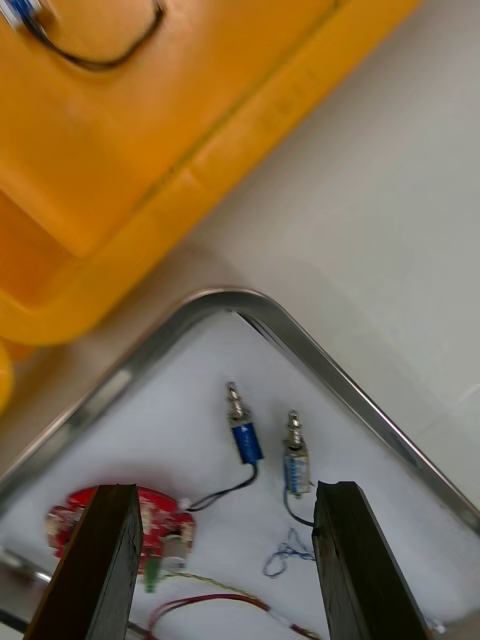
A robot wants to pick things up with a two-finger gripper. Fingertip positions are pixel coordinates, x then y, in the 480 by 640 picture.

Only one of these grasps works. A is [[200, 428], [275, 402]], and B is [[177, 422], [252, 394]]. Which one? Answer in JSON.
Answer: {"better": "A", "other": "slips"}

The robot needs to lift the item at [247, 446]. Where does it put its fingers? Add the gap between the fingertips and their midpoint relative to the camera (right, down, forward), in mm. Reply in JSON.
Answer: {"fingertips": [[213, 434], [270, 416]], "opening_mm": 36, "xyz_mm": [7, 69, 236]}

